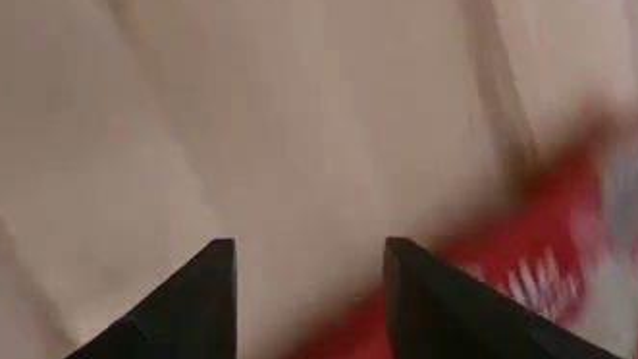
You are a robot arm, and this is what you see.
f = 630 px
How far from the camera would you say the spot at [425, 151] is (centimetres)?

19.0 cm

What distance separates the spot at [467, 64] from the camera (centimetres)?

18.7 cm

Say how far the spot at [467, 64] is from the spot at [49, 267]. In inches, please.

5.1 in

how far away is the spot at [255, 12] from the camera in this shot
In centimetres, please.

15.4 cm

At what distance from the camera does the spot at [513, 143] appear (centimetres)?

20.4 cm

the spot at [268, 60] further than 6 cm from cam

yes

